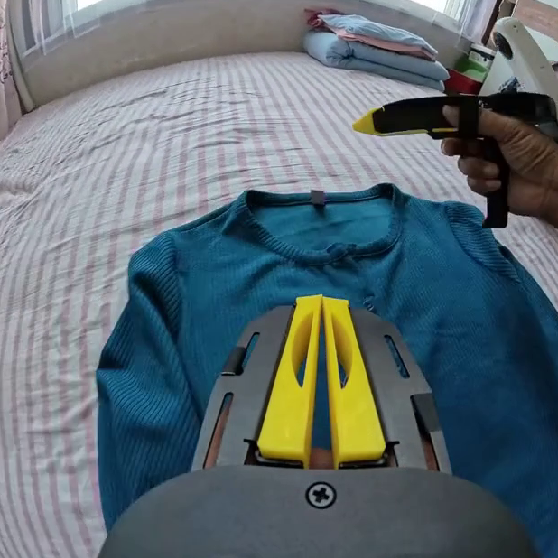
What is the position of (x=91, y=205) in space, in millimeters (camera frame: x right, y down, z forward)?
(-423, -170, 480)

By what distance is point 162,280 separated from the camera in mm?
332

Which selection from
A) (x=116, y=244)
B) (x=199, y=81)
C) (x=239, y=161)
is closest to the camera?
(x=116, y=244)

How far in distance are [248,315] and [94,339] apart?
251 mm

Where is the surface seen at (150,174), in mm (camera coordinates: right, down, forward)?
(-300, -241, 529)

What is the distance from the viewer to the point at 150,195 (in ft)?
1.615

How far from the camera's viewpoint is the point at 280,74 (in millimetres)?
949

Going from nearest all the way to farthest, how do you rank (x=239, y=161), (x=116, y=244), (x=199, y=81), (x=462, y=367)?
(x=462, y=367) → (x=116, y=244) → (x=239, y=161) → (x=199, y=81)

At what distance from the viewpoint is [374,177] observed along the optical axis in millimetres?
527

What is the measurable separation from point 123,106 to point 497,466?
4.798 feet

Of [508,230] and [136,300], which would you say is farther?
[508,230]

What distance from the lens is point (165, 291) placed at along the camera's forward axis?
0.329 meters

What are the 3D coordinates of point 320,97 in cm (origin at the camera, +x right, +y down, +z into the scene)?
(13.2, -66.3, 79.0)

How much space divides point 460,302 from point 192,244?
0.452 meters

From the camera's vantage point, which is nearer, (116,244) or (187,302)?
(187,302)

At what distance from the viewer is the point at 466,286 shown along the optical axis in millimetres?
360

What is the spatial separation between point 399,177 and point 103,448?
0.750 metres

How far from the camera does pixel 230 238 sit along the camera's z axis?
0.417 m

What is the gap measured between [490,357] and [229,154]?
0.656 metres

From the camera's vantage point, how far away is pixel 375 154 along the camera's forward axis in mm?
582

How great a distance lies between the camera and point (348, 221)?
0.433 meters

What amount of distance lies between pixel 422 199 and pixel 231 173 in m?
0.414

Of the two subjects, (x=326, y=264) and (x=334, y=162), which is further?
(x=334, y=162)
